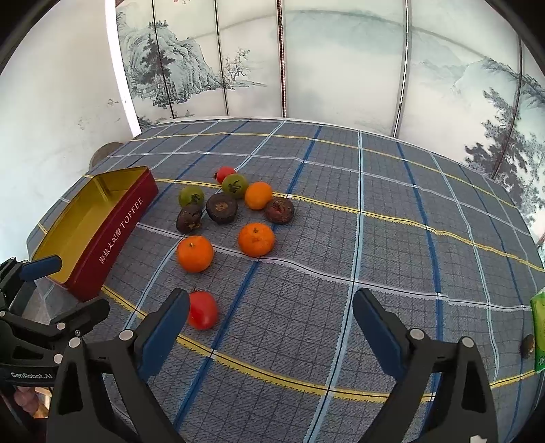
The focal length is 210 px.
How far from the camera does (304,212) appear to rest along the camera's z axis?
0.264m

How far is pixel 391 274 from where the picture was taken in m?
0.195

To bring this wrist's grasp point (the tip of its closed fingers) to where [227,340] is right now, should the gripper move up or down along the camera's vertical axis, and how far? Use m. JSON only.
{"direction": "down", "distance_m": 0.058}

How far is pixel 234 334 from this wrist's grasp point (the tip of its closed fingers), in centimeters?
7.2

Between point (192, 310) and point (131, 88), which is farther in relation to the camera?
point (131, 88)

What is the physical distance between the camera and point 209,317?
0.162 meters

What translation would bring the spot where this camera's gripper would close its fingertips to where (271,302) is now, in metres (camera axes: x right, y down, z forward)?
(0.000, 0.029, 0.056)

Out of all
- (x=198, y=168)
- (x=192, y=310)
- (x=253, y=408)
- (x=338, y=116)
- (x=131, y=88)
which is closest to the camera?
(x=253, y=408)

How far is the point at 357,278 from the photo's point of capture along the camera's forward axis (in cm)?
19.8

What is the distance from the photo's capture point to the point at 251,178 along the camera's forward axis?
1.054 feet

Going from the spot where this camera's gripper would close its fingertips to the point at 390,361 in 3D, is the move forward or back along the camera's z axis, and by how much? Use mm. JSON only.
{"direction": "back", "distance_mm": 70}

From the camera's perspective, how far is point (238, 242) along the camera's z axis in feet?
0.713

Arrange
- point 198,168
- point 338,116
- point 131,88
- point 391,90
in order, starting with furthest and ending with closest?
point 131,88, point 338,116, point 391,90, point 198,168

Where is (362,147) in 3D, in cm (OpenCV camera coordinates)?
(20.3, -18.3, 40.0)

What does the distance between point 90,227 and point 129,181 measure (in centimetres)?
11.8

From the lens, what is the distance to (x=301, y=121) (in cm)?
52.4

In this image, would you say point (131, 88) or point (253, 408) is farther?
point (131, 88)

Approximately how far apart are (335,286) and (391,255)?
0.266 ft

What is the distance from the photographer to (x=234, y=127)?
1.669ft

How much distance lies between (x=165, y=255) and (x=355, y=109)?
2.781 ft

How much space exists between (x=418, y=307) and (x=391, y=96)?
2.635ft

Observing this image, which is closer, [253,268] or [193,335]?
[193,335]

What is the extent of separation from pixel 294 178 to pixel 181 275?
0.714ft

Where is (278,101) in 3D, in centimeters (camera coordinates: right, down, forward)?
(3.6, -59.0, 82.4)

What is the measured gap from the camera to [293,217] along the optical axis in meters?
0.260

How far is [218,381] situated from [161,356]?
0.102 m

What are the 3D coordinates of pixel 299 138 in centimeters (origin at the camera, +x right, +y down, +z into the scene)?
(6.5, -20.4, 42.8)
